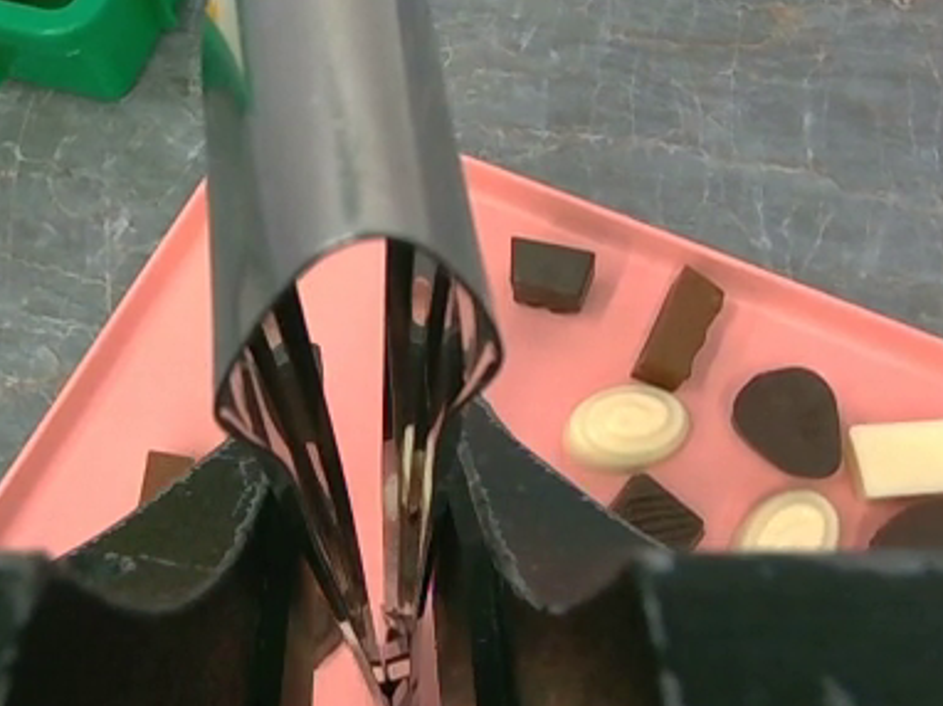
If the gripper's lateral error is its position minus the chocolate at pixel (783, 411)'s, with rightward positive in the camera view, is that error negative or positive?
negative
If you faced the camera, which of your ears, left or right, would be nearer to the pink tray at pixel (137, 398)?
right
